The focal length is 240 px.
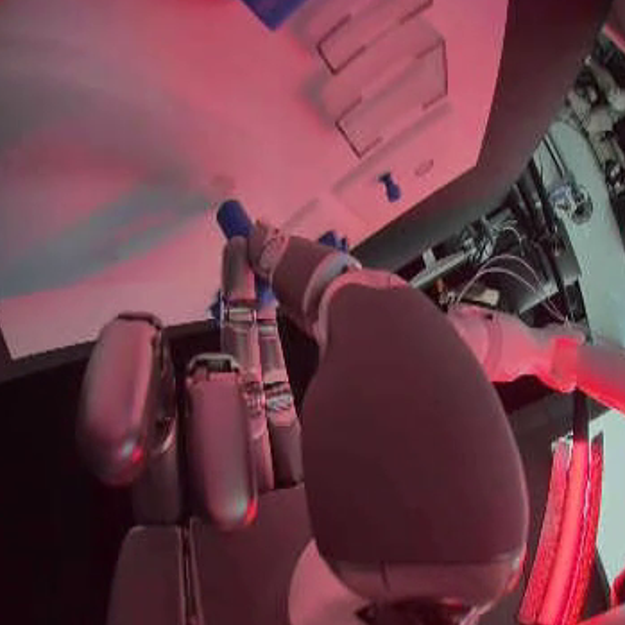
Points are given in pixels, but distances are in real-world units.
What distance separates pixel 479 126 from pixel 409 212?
0.492 ft

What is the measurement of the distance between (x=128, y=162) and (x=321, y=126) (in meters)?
0.106

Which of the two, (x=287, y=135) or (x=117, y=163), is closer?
(x=117, y=163)

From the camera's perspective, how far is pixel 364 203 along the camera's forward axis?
0.768 feet

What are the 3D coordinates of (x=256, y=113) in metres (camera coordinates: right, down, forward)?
(-0.028, -0.081, 0.106)

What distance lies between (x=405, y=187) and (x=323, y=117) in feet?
0.484

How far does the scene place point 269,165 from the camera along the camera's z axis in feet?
0.468

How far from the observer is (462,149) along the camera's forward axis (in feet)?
0.715

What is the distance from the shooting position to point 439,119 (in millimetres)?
159

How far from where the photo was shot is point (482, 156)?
0.256 meters

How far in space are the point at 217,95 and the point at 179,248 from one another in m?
0.102

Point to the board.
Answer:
(104, 133)

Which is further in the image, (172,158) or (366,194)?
(366,194)

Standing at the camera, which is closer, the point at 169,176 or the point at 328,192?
the point at 169,176

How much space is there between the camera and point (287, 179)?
163 mm

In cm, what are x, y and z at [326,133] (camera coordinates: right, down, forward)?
(0.9, -9.2, 14.0)

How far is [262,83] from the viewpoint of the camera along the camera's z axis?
93 mm

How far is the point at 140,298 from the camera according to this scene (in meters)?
0.181
